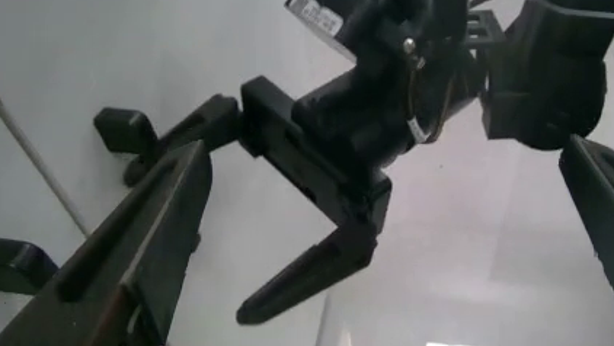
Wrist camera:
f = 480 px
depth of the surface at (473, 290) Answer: 84.8 cm
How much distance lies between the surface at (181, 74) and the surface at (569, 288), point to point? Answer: 79.4 cm
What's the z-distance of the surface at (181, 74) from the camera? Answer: 33.1 cm
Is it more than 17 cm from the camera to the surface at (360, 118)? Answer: Yep
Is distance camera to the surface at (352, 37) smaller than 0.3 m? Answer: Yep
